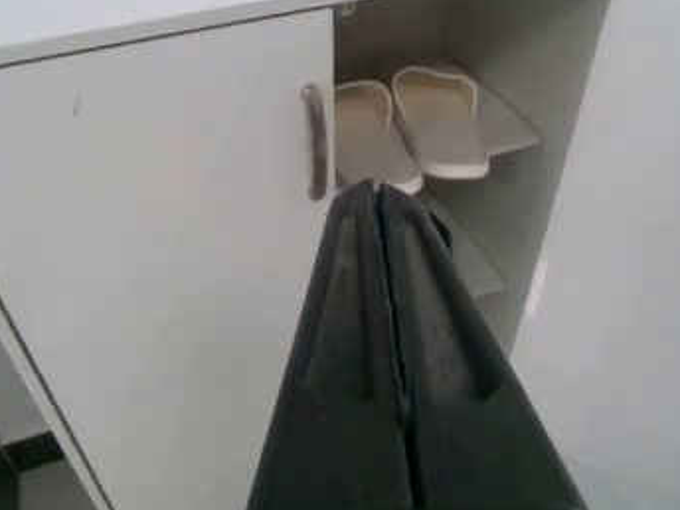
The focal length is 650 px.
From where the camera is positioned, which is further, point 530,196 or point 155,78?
point 530,196

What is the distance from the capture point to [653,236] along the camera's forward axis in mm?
679

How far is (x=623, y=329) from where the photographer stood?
2.495 feet

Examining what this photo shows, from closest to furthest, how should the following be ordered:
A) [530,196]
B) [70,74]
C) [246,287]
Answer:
[70,74], [246,287], [530,196]

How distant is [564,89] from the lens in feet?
2.087

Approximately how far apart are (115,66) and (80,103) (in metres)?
0.033

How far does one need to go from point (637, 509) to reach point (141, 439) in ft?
2.308

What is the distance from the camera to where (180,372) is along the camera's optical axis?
0.598 meters

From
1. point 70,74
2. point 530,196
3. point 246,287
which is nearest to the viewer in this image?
point 70,74

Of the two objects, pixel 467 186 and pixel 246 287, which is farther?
pixel 467 186

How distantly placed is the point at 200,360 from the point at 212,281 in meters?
0.098

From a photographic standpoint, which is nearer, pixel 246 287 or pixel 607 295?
pixel 246 287

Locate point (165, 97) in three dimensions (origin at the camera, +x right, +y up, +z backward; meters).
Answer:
(-0.116, 0.104, -0.422)

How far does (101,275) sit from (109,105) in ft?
0.469

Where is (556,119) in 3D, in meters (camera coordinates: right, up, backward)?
(0.218, 0.137, -0.654)

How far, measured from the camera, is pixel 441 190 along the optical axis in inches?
35.33

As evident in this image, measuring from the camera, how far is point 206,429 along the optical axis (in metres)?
0.669

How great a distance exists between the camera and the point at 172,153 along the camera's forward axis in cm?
45.0

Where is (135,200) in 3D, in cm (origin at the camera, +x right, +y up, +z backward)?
(-14.8, 4.0, -46.2)

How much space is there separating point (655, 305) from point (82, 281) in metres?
0.594

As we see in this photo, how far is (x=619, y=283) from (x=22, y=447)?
0.879 metres

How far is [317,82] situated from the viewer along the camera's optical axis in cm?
45.8

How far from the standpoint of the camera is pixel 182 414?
25.14 inches
